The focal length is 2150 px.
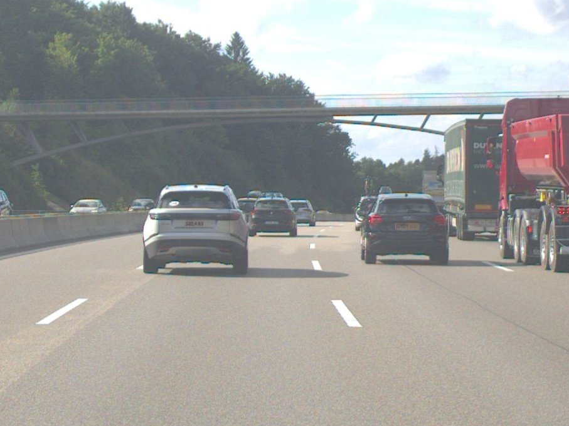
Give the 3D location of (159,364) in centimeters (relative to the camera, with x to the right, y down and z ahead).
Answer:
(-109, 131, 1868)

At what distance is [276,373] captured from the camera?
706 inches

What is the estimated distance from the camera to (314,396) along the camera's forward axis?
51.8 ft

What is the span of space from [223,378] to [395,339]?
4735mm

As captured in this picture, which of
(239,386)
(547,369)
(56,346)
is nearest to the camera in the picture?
(239,386)

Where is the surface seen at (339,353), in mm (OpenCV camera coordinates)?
(507, 1301, 19987)

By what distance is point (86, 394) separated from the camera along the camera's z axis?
52.0ft

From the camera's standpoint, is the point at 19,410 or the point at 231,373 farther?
the point at 231,373

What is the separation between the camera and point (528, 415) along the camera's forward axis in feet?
47.2

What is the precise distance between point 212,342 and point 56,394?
5543mm

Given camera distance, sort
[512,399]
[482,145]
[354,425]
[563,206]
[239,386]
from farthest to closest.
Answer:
1. [482,145]
2. [563,206]
3. [239,386]
4. [512,399]
5. [354,425]

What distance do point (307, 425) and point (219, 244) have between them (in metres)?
23.6

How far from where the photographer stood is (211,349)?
20.4m

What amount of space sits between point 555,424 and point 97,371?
17.1 feet

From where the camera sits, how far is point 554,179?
48.5 metres

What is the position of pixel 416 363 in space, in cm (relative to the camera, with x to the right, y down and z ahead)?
(117, 133, 1913)

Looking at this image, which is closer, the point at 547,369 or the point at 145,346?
the point at 547,369

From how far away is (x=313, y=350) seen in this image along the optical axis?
20.3m

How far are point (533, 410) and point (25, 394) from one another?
3.75 m

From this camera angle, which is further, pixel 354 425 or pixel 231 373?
pixel 231 373

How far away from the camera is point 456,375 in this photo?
701 inches

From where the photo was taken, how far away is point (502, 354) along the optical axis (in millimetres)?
20054

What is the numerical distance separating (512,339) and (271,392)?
6.28 m
